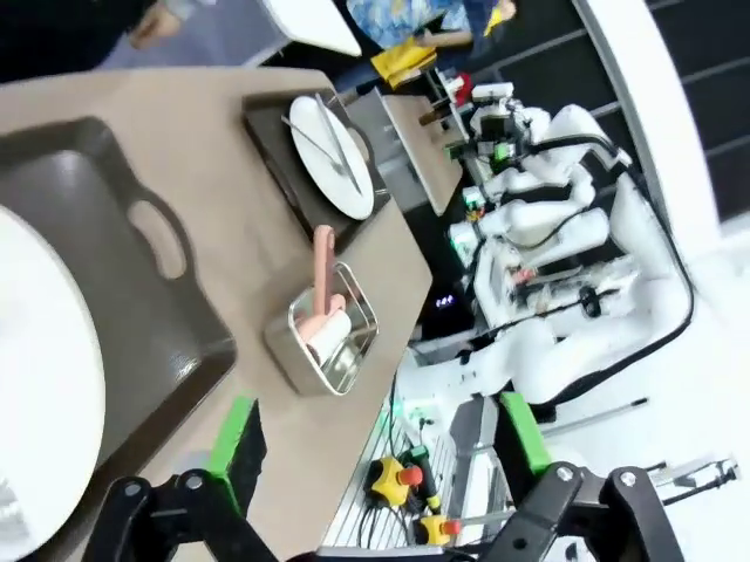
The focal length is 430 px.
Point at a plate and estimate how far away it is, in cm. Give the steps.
Location: (336, 186)
Opposite edges: (297, 97), (366, 217)
Span in the image = sqrt((366 - 297)**2 + (217 - 97)**2) = 138 px
Physical span ~ 26.2 cm
Distance from the camera = focal length * physical span / span in the image = 430 * 26.2 / 138 = 81.6 cm
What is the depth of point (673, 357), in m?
2.93
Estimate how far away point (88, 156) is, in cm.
33.6
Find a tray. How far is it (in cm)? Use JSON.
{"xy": [270, 134], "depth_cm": 63.4}
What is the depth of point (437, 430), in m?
1.04
